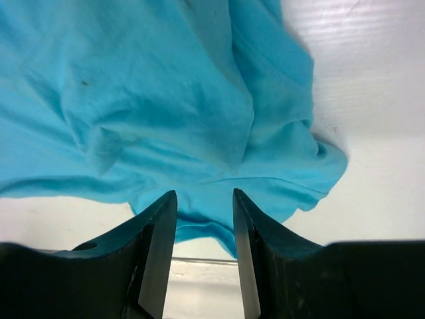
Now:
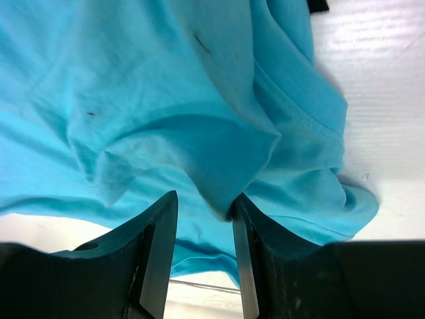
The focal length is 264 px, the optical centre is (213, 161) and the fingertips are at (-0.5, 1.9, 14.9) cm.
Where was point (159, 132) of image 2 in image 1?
[148, 101]
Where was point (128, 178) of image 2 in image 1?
[119, 149]
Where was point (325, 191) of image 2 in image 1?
[297, 141]
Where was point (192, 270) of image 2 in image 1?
[184, 238]
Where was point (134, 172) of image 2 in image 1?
[125, 143]
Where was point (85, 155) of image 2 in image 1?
[79, 127]
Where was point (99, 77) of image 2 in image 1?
[92, 45]
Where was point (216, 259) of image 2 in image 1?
[206, 227]
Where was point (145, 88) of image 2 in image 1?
[134, 57]
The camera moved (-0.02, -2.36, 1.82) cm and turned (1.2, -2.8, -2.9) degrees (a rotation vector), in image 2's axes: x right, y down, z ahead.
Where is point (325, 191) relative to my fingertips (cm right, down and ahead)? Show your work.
Same point in image 1: (297, 141)
Lens distortion: small
With the camera's turn undone = (297, 141) rotated by (-1.2, 2.8, 2.9) degrees = (312, 151)
Parallax in y = 151 - 191 = -40 px
Pixels from centre = 151 - 161 = -10 px
Depth = (focal length * move down - pixels from centre * move ahead) / parallax = (264 * (-2.36) - (-10) * 1.82) / (-40) = (-623.04 - (-18.2)) / (-40) = -604.84 / (-40) = 15.1 cm
Right of the camera = (x - centre x) * depth / focal length = (325 - 213) * 15.1 / 264 = 6.4 cm
Down from the camera = (y - centre y) * depth / focal length = (191 - 161) * 15.1 / 264 = 1.7 cm
From the fingertips = (right, down, depth) - fingertips = (6.4, 1.7, 15.1) - (-0.5, 1.9, 14.9) = (6.9, -0.2, 0.2) cm
Would closing now pinch that exact spot? no
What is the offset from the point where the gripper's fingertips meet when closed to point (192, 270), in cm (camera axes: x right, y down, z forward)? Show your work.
Same point in image 1: (184, 238)
Lens distortion: small
With the camera's turn undone = (184, 238) rotated by (-1.2, 2.8, 2.9) degrees = (193, 242)
Parallax in y = 242 - 270 = -28 px
Pixels from centre = 242 - 161 = 81 px
Depth = (focal length * move down - pixels from centre * move ahead) / parallax = (264 * (-2.36) - 81 * 1.82) / (-28) = (-623.04 - 147.42) / (-28) = -770.46 / (-28) = 27.5 cm
Right of the camera = (x - centre x) * depth / focal length = (192 - 213) * 27.5 / 264 = -2.2 cm
Down from the camera = (y - centre y) * depth / focal length = (270 - 161) * 27.5 / 264 = 11.4 cm
From the fingertips = (right, down, depth) - fingertips = (-2.2, 11.4, 27.5) - (-0.5, 1.9, 14.9) = (-1.7, 9.5, 12.6) cm
Would closing now pinch that exact spot? no
